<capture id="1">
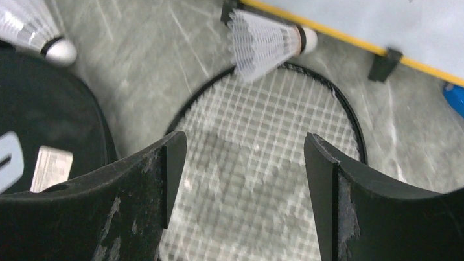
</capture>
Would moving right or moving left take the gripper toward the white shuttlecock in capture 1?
Left
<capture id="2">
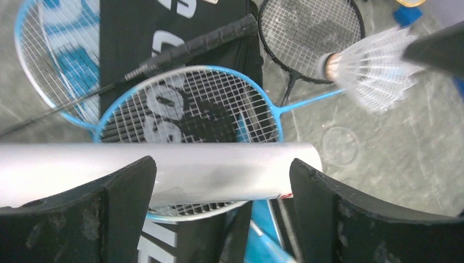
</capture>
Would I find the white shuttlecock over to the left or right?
Right
